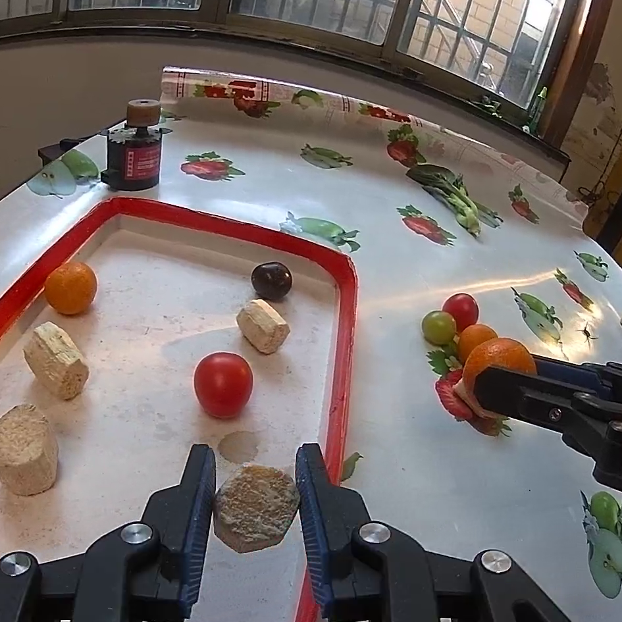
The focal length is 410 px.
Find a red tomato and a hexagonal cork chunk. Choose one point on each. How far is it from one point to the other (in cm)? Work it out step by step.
Red tomato: pixel (220, 375), depth ~ 20.6 cm
Hexagonal cork chunk: pixel (257, 503), depth ~ 11.1 cm
Difference across the image ~ 3.6 cm
Depth difference = 20.6 - 11.1 = 9.5 cm
Straight-line distance = sqrt(difference across the image**2 + depth difference**2) = sqrt(3.6**2 + 9.5**2) = 10.2 cm
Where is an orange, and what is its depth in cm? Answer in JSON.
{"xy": [70, 286], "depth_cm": 23.5}
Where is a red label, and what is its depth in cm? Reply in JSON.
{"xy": [143, 158], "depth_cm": 36.2}
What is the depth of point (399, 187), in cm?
52.9
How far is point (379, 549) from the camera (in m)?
0.07
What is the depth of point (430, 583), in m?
0.06
